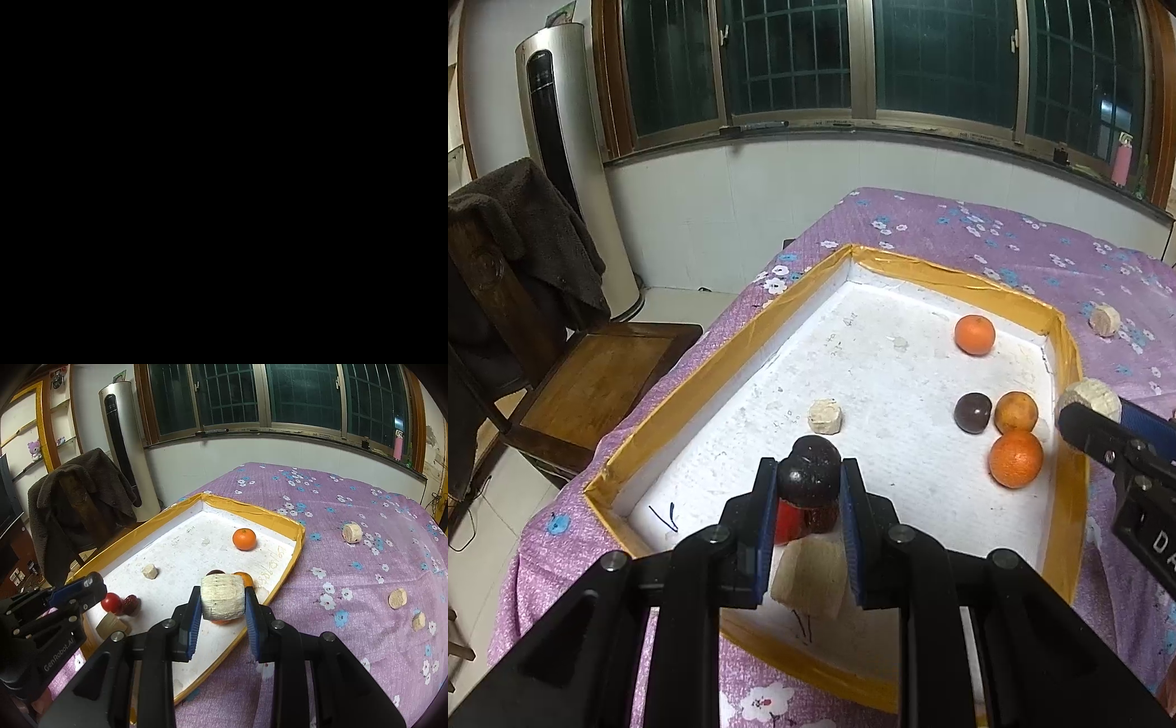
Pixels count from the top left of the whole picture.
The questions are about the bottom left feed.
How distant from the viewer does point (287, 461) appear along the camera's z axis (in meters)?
1.070

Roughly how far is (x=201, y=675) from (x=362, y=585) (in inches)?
8.94

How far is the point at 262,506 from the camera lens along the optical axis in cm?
35.8

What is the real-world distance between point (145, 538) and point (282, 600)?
0.765 ft

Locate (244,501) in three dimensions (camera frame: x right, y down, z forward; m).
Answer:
(0.052, -0.110, 0.388)

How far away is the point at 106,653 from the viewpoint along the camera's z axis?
1.94 inches

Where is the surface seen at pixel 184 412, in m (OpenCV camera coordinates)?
(-0.366, -1.341, 1.279)

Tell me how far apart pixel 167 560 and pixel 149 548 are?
0.169ft

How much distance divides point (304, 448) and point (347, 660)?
50.21 inches

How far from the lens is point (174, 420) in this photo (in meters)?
1.383

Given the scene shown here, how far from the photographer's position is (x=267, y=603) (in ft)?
0.494

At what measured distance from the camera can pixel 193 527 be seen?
0.312 meters

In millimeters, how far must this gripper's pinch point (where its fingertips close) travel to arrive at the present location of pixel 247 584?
60

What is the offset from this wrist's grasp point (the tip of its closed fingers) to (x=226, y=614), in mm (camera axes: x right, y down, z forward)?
(2, 3, -30)

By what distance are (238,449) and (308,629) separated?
1.357 m

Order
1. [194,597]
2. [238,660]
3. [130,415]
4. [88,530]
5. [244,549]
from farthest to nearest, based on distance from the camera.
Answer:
[130,415]
[88,530]
[244,549]
[238,660]
[194,597]

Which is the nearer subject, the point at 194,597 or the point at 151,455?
the point at 194,597

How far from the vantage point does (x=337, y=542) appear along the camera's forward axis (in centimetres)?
24.7

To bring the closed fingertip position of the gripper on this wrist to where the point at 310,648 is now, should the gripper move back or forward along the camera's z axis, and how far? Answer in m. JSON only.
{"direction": "back", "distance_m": 0.069}

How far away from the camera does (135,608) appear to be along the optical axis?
0.193m

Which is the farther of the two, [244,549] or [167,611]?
[244,549]

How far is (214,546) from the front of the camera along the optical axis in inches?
10.61

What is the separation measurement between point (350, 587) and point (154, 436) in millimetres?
2072

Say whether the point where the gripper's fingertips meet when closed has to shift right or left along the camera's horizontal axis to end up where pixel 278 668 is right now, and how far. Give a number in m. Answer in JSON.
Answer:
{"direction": "right", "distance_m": 0.019}

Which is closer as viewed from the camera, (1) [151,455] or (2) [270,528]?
(2) [270,528]

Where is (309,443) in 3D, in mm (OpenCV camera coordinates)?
(595, -719, 901)

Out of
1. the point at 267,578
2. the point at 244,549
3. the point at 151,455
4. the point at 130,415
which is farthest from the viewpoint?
the point at 151,455
